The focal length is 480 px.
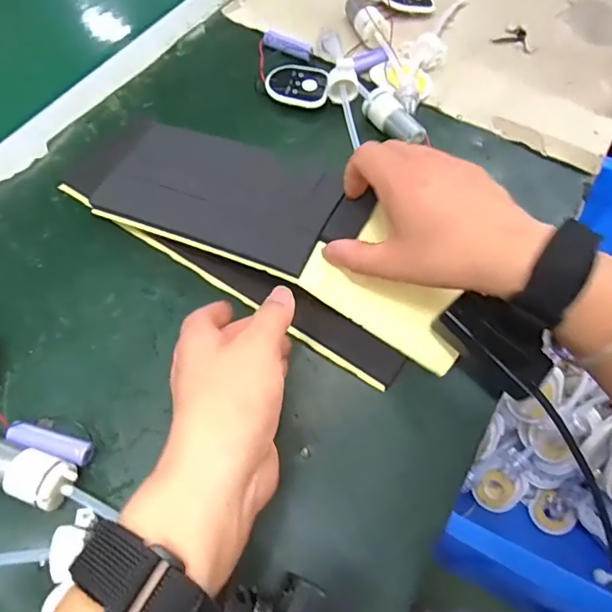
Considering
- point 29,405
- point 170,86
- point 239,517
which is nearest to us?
point 239,517

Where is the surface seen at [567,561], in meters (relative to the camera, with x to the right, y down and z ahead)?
(0.280, 0.274, 0.513)

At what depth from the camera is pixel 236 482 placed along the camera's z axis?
0.612 ft

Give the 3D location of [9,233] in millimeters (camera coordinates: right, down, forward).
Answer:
(-223, -54, 359)

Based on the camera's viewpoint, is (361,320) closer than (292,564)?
No

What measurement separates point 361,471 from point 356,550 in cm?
4.5

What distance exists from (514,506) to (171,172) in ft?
1.629

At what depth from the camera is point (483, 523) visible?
1.803 feet

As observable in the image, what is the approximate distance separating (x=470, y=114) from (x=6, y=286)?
419 millimetres

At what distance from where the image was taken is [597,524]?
1.597ft

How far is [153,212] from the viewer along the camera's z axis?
1.106 ft

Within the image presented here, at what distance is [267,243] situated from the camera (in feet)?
1.047

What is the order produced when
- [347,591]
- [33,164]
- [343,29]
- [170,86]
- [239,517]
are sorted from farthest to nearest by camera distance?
[343,29] → [170,86] → [33,164] → [347,591] → [239,517]

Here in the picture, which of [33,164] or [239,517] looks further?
[33,164]

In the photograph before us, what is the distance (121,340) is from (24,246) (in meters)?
0.112

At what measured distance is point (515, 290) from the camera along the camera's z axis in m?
0.250

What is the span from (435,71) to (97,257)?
0.361 metres

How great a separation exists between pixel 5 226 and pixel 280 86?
0.262 metres

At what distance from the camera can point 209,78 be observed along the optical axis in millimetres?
452

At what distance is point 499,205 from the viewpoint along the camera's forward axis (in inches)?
10.54

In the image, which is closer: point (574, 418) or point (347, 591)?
point (347, 591)

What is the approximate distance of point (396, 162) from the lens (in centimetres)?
26.9

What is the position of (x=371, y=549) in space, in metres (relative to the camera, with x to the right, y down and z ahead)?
(0.038, 0.143, 0.279)
